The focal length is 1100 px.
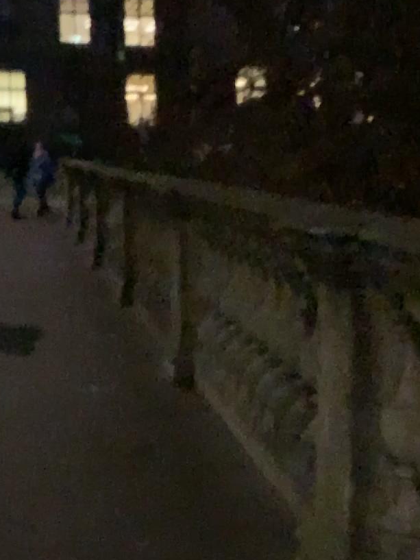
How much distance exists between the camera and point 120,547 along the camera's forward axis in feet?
11.4

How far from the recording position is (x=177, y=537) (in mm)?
3547

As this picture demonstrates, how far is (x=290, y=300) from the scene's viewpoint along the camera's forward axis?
4082 mm

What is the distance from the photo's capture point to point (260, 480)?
4014 millimetres

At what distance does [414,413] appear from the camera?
104 inches
